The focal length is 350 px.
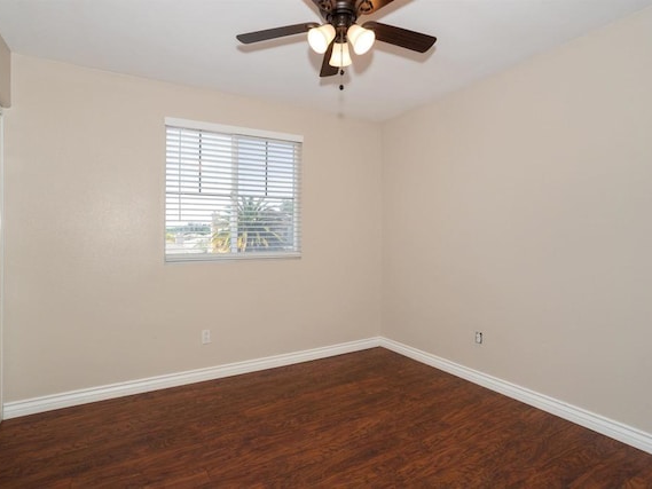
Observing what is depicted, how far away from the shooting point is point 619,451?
2161mm

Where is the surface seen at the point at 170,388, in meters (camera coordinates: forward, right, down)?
(2.92, -1.31, 1.21)

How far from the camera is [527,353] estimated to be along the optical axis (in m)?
2.77

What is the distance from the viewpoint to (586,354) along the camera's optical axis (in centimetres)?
244

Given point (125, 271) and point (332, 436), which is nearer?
point (332, 436)

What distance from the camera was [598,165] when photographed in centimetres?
236

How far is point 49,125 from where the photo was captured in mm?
2513

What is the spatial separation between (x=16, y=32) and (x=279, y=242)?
7.98 ft

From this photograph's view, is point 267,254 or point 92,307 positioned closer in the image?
point 92,307

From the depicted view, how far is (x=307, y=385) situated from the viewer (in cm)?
304

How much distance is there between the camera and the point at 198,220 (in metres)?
3.13

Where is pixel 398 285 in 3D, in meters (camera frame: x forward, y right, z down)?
(3.95, 0.80, 0.46)

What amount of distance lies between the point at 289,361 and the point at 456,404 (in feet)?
5.20

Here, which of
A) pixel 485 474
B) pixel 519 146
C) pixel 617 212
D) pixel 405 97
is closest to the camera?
pixel 485 474

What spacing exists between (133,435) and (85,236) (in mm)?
1492

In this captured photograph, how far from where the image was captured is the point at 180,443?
2.15m

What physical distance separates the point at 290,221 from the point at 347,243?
707 millimetres

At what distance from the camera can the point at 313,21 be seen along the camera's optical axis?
2.17 m

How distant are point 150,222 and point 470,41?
2758 millimetres

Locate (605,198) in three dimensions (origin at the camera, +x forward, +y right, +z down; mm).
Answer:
(2332, 1787, -294)

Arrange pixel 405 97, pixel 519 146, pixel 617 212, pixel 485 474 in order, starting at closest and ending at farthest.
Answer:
pixel 485 474, pixel 617 212, pixel 519 146, pixel 405 97

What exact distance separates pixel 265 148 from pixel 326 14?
191 cm

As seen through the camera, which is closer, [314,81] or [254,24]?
[254,24]
